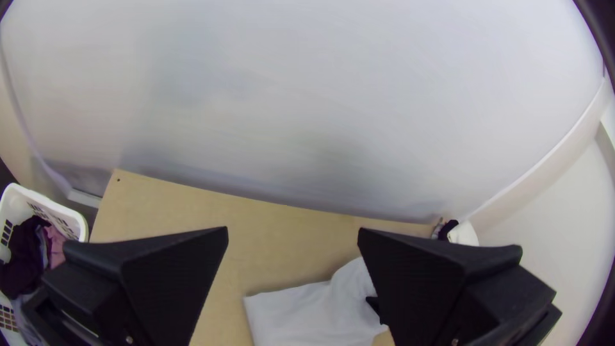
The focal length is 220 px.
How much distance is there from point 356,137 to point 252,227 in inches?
11.71

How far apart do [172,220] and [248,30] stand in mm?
373

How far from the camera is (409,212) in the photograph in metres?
0.796

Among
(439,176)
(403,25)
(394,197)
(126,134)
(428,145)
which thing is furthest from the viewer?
(394,197)

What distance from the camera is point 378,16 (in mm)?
242

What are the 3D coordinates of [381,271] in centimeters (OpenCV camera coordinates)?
(3.8, 4.0, 8.2)

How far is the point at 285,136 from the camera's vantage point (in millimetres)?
455

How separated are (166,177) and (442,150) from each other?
0.761 m

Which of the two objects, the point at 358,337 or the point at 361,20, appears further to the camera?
the point at 358,337

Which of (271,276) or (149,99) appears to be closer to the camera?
(149,99)

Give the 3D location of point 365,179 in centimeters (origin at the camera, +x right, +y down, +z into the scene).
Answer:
(20.4, 0.5, 59.2)

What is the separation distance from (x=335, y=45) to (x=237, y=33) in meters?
0.148

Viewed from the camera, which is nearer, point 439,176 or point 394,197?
point 439,176

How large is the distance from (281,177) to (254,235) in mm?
178

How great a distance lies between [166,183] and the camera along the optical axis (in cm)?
43.2

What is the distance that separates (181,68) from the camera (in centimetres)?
30.1

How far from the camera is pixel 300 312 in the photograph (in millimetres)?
387

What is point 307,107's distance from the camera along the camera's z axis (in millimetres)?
396

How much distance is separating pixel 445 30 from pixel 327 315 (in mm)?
583

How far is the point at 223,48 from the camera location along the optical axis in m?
0.285

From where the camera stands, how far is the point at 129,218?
356 mm

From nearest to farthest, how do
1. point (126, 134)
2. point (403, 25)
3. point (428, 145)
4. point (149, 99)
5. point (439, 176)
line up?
1. point (403, 25)
2. point (149, 99)
3. point (126, 134)
4. point (428, 145)
5. point (439, 176)

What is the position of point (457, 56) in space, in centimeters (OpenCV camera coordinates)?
(30.1, -22.0, 27.1)
